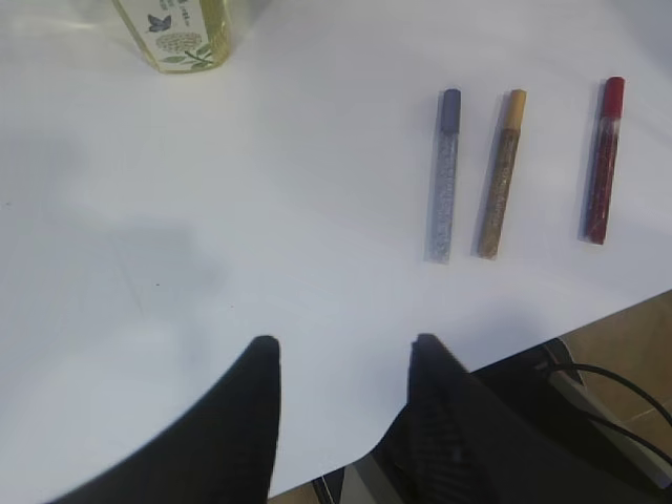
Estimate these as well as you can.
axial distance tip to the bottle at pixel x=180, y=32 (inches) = 9.6
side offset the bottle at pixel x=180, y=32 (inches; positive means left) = 4.0
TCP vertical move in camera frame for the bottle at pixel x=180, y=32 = up
